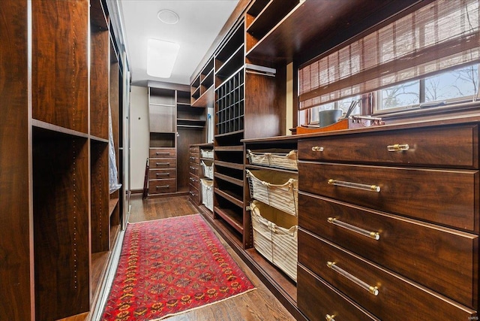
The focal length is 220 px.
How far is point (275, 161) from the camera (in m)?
1.517
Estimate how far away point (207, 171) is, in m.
3.123
